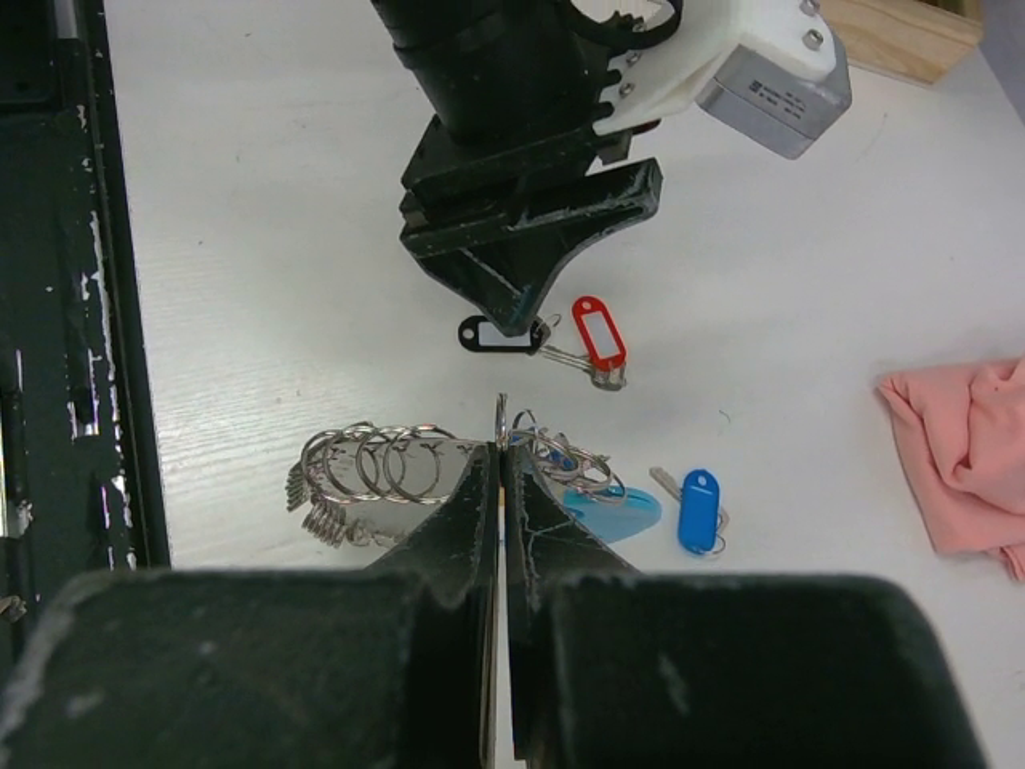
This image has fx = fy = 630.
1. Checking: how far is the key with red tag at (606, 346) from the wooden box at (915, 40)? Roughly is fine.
374 millimetres.
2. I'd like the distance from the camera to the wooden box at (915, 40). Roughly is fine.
481 millimetres.
